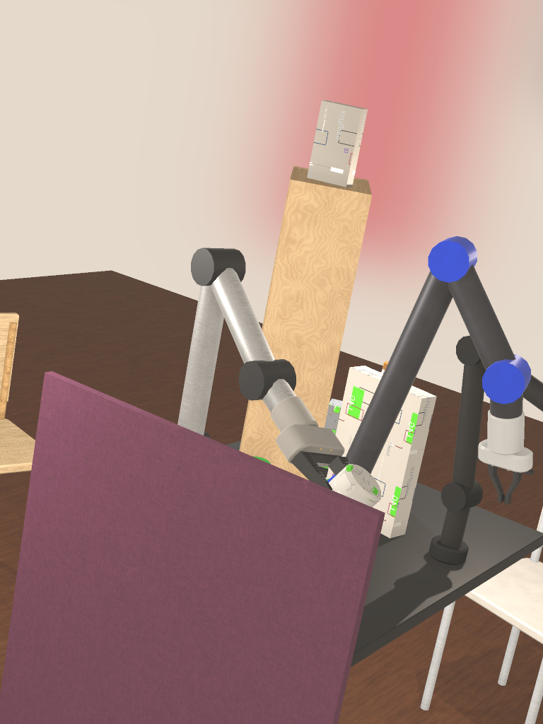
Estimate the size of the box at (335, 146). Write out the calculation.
Physical span ≈ 17.0 cm
Edges: (329, 182), (344, 104)
Apparent span = √((344 − 329)² + (182 − 104)²) = 79 px
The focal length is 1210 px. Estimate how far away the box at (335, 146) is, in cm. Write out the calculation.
Depth = focal length × physical span ÷ apparent span = 1210 × 17.0 ÷ 79 = 260.4 cm
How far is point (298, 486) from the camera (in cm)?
209.4
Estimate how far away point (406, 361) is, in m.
2.354
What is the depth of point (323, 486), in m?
2.152
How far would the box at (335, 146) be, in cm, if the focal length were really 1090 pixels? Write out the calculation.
Depth = focal length × physical span ÷ apparent span = 1090 × 17.0 ÷ 79 = 234.6 cm
